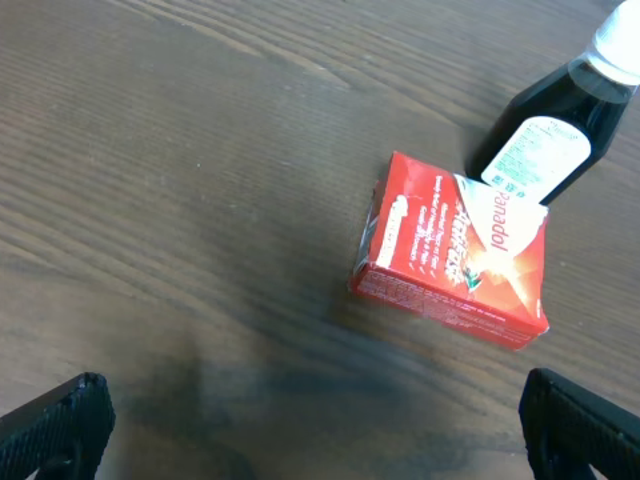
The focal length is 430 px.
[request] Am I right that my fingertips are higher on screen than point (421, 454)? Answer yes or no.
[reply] yes
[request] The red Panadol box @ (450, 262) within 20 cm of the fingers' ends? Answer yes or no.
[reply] yes
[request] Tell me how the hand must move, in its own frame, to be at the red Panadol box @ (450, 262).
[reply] 6.5 cm to the right, 2.2 cm down, 10.0 cm forward
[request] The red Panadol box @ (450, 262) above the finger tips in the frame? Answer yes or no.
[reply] yes
